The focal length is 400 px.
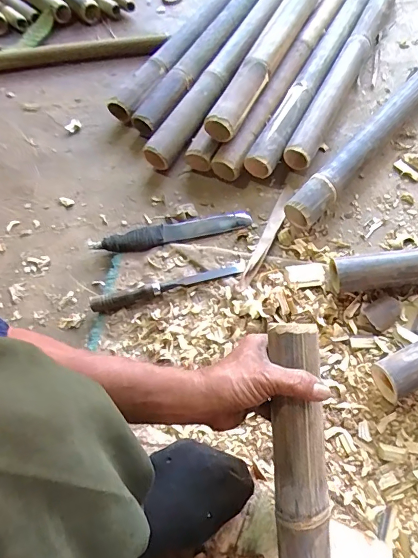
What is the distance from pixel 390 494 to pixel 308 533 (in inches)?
6.64

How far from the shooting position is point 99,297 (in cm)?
65.1

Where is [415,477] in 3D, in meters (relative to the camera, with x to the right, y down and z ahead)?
(0.268, 0.256, 0.488)

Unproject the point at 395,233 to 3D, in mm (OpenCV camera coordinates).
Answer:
(328, -78, 653)

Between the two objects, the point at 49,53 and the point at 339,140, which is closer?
the point at 339,140

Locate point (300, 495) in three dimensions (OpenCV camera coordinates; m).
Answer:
(0.094, 0.217, 0.397)

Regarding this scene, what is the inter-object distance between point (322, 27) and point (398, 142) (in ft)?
1.140

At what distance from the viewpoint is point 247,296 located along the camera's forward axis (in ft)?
2.072

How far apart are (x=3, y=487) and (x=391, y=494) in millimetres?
489

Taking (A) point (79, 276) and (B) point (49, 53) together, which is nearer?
(A) point (79, 276)

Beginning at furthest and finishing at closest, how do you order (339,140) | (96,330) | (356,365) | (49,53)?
(49,53) > (339,140) > (96,330) > (356,365)

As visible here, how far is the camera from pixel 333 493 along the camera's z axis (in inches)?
19.67

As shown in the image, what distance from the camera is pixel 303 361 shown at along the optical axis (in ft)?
1.345

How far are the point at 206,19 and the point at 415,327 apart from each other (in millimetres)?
809

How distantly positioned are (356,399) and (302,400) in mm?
191

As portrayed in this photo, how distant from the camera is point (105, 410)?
0.273 metres

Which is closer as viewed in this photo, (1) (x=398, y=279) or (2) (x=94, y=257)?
(1) (x=398, y=279)

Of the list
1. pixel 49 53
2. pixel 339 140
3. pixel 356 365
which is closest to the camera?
pixel 356 365

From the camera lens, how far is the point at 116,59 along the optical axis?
95.0 cm

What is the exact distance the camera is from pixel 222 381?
1.291 feet

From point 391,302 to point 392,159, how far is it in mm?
308

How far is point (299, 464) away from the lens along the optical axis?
15.60 inches

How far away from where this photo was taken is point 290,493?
400 millimetres
